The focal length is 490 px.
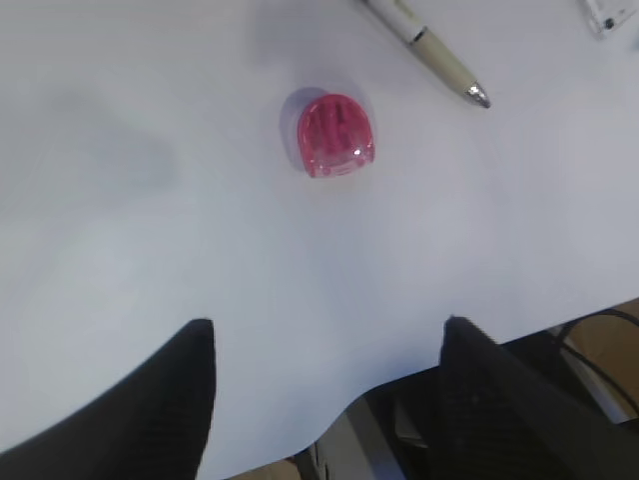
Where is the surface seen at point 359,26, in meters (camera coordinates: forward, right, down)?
(0.253, 0.020, -0.101)

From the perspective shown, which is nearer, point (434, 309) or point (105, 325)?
point (105, 325)

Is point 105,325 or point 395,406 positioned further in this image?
point 395,406

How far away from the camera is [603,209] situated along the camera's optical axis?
29.7cm

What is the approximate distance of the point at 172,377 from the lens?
90mm

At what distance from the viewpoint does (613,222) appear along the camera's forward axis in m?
0.299

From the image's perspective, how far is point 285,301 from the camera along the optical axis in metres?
0.272

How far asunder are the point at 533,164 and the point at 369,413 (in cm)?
17.5

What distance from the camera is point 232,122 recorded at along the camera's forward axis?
0.250m

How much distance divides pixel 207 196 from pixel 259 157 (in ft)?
0.110

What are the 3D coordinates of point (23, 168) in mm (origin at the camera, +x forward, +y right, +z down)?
(237, -142, -26)

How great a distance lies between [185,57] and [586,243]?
25.1 centimetres

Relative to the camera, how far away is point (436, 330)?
29.1cm

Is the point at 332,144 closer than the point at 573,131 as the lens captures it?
Yes

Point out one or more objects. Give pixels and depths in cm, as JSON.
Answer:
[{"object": "bench", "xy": [150, 251], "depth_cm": 25.4}, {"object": "sharpener", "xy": [335, 134], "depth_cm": 24.5}]

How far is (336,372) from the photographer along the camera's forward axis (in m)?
0.285

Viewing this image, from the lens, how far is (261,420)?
0.282 metres

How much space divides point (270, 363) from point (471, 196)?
14.8 cm
